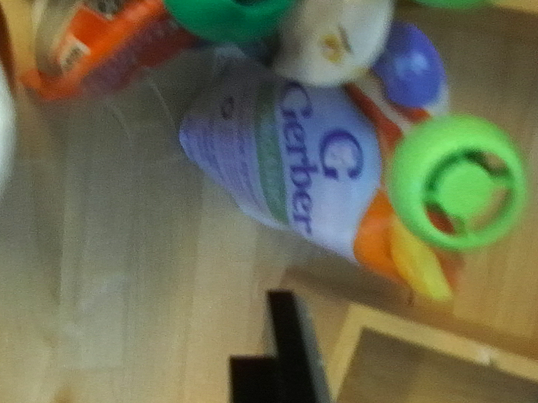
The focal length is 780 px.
width of the light green cap at <455, 170> (millimetres) = 33
the light green cap at <455, 170> range from camera (millimetres) = 178
